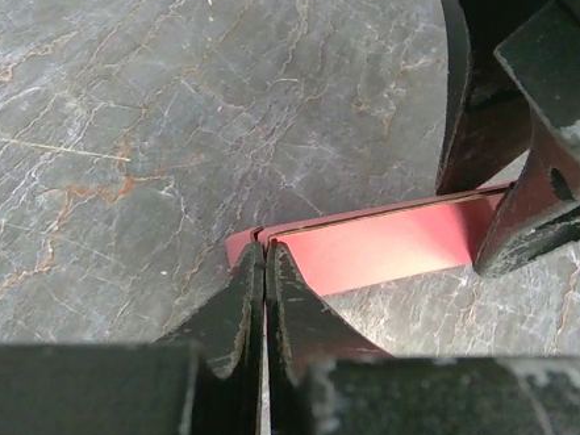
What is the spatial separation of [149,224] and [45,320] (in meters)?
0.060

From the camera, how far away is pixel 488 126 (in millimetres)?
156

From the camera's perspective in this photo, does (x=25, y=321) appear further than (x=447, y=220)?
Yes

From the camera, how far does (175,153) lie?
24.9cm

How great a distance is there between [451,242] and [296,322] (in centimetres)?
9.5

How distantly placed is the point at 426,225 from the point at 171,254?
4.78 inches

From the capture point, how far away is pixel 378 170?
26.5 centimetres

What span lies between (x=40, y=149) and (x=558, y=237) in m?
0.218

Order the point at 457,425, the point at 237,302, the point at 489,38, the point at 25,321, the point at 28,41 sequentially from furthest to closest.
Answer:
the point at 28,41, the point at 25,321, the point at 489,38, the point at 237,302, the point at 457,425

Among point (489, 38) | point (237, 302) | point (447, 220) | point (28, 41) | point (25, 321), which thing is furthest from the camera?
point (28, 41)

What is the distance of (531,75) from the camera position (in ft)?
0.250

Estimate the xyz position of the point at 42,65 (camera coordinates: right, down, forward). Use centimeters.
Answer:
(-12.3, -7.6, 24.8)

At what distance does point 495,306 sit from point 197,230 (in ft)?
0.488

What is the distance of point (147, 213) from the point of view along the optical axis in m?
0.239

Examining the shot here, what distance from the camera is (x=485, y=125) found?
0.155 metres

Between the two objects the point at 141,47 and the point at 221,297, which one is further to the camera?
the point at 141,47

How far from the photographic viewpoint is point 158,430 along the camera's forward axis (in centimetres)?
3.3

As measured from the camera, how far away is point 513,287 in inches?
10.26

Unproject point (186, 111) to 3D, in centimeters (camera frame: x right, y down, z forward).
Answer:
(-5.2, -5.4, 25.5)

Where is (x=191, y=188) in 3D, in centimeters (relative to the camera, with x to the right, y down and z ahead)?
(-4.7, -1.4, 24.5)

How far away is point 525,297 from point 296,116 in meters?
0.146

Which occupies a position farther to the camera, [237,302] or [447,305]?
[447,305]

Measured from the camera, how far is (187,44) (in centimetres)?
26.5
